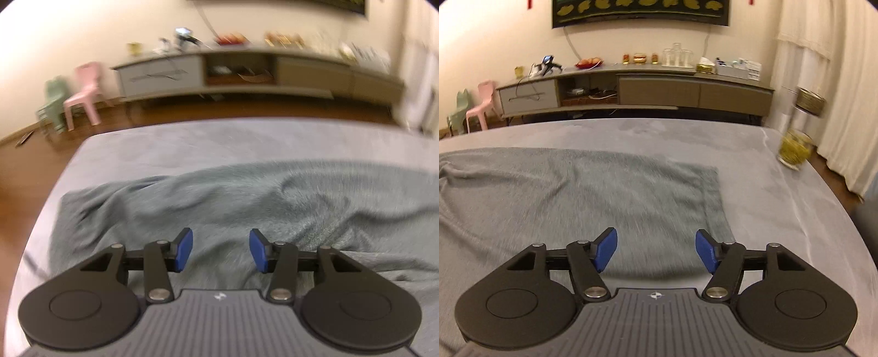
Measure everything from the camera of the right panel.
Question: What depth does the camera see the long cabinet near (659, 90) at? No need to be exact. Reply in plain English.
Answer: I'd say 138 centimeters.

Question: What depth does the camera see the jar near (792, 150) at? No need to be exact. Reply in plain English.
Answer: I'd say 40 centimeters.

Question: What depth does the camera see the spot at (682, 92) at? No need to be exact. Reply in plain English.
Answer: I'd say 139 centimeters.

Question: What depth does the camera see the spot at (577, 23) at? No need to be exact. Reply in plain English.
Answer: I'd say 116 centimeters.

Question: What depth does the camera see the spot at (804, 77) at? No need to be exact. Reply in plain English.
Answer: I'd say 113 centimeters.

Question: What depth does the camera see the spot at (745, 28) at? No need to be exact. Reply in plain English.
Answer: I'd say 125 centimeters.

